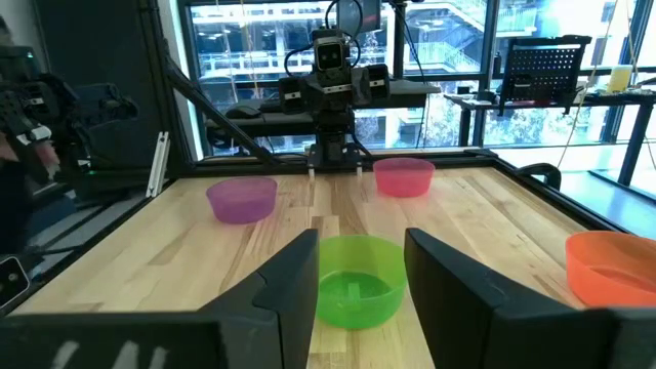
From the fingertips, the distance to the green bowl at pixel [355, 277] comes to 29.6 cm.
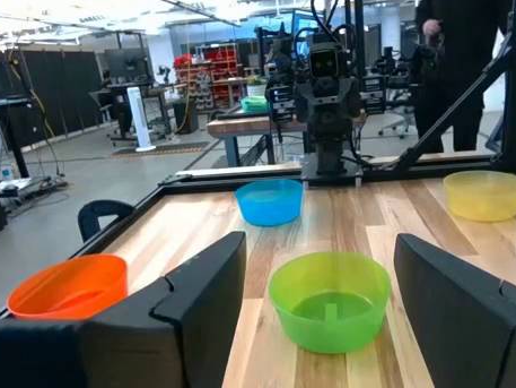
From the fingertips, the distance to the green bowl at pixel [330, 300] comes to 31.7 cm.
